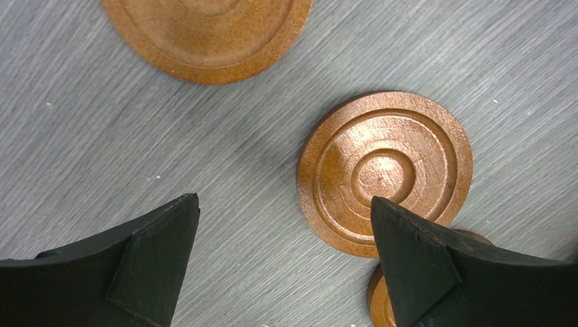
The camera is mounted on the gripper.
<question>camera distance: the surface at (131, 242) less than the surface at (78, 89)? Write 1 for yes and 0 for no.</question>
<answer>1</answer>
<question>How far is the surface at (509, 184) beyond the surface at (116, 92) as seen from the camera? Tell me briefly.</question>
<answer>Looks like 2.8 centimetres.</answer>
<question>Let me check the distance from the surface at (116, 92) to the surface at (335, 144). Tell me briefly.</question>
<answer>~13.2 centimetres</answer>
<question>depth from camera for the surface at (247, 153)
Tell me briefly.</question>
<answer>18.4 centimetres or so.</answer>
